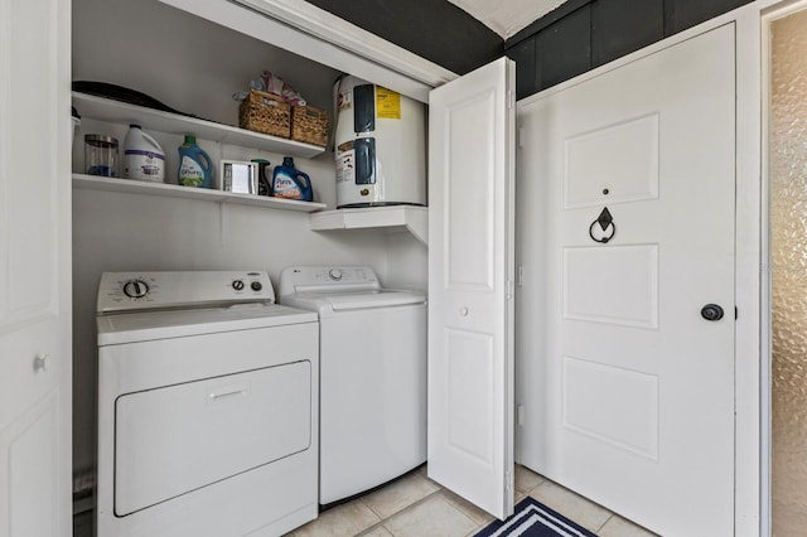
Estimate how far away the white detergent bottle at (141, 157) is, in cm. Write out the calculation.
Edge pixels: (138, 125), (139, 180)
True span ≈ 24.4 cm
Apparent span = √((139 − 138)² + (180 − 125)²) = 55 px
Focal length ≈ 370 px
Distance from the camera = focal length × true span / apparent span = 370 × 24.4 / 55 = 164.1 cm
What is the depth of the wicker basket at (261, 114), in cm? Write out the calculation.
Edge pixels: (238, 114), (291, 114)
True span ≈ 27.0 cm
Apparent span = 291 − 238 = 53 px
Distance from the camera = focal length × true span / apparent span = 370 × 27.0 / 53 = 188.5 cm
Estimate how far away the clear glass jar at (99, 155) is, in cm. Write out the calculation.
Edge pixels: (101, 134), (101, 176)
True span ≈ 18.2 cm
Apparent span = 176 − 134 = 42 px
Distance from the camera = focal length × true span / apparent span = 370 × 18.2 / 42 = 160.3 cm
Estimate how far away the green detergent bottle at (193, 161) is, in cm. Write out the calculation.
Edge pixels: (193, 135), (193, 187)
True span ≈ 25.2 cm
Apparent span = 187 − 135 = 52 px
Distance from the camera = focal length × true span / apparent span = 370 × 25.2 / 52 = 179.3 cm
